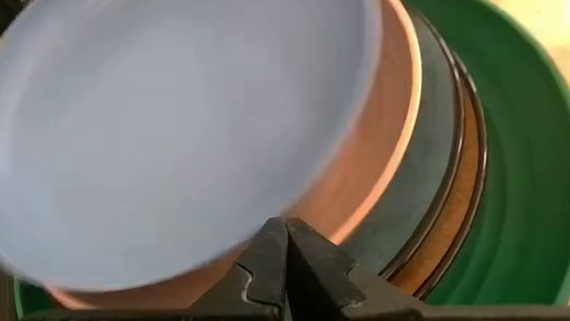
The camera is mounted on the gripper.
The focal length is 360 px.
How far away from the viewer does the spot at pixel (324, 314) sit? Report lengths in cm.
about 6.5 centimetres
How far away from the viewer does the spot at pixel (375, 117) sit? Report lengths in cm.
about 14.7 centimetres
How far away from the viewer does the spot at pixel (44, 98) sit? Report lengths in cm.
about 18.9 centimetres
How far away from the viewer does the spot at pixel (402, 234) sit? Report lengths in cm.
about 13.1 centimetres
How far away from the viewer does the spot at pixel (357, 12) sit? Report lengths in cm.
about 15.8 centimetres
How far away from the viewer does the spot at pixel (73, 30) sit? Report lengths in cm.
about 20.1 centimetres
